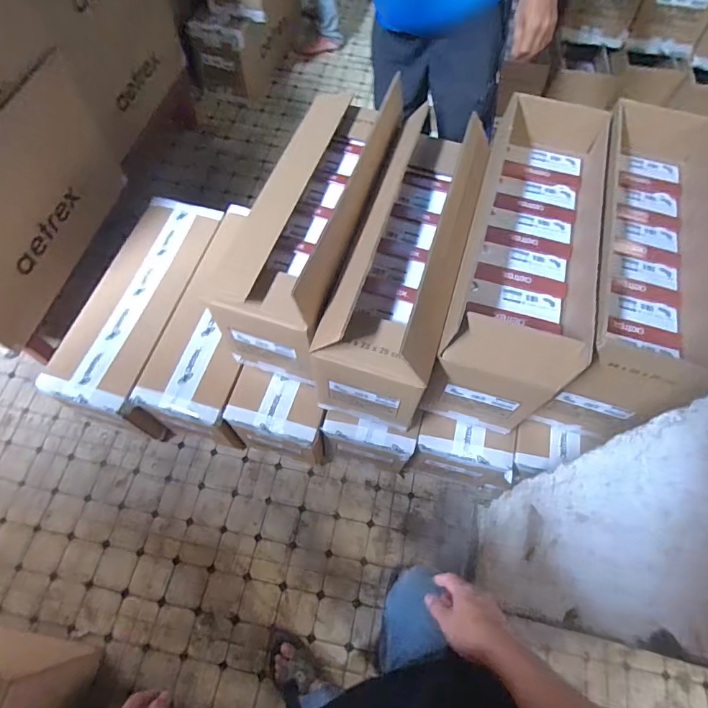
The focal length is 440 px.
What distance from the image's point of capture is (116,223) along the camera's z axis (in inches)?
62.30

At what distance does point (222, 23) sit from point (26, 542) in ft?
6.27

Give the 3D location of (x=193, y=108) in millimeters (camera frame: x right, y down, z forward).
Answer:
(-683, -1048, 1891)

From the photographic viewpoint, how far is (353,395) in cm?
93.5

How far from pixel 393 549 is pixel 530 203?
98.0 cm

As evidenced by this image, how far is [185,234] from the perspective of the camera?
1310 millimetres

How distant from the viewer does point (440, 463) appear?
1141 mm

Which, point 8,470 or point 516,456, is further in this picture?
point 8,470

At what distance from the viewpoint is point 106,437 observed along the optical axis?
134.7 cm

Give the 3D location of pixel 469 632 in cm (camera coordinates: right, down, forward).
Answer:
(12.7, 30.7, 48.9)

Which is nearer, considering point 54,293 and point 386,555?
point 386,555

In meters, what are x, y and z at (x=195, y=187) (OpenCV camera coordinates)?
(-0.693, -0.728, 1.937)

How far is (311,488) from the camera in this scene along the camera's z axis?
1.32m

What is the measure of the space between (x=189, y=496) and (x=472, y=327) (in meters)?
0.97

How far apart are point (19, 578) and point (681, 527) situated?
1520mm

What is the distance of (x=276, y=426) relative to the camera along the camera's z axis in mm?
1087

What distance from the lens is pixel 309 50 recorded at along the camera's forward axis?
2190 mm

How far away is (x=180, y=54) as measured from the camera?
176.2cm

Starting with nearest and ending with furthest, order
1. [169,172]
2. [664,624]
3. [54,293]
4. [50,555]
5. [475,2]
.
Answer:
[664,624] < [475,2] < [50,555] < [54,293] < [169,172]

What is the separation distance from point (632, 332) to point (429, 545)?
76.8cm

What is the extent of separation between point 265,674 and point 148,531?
0.49 m

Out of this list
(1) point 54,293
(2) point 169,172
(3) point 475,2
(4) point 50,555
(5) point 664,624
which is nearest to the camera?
(5) point 664,624

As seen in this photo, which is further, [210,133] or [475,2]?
[210,133]
